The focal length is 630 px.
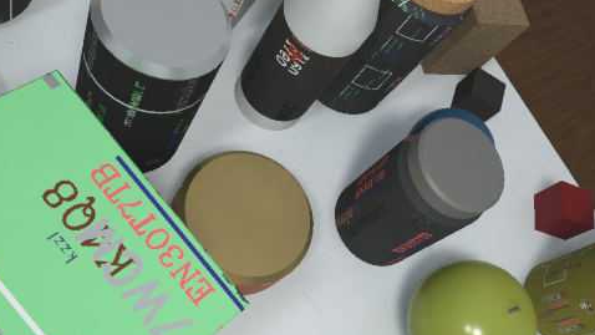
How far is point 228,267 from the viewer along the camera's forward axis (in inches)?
14.00

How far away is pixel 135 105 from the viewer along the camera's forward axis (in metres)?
0.315

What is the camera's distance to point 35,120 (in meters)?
0.212

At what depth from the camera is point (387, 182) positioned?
1.203 feet

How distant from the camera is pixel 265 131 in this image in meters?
0.443

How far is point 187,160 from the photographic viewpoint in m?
0.412

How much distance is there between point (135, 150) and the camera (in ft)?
1.175
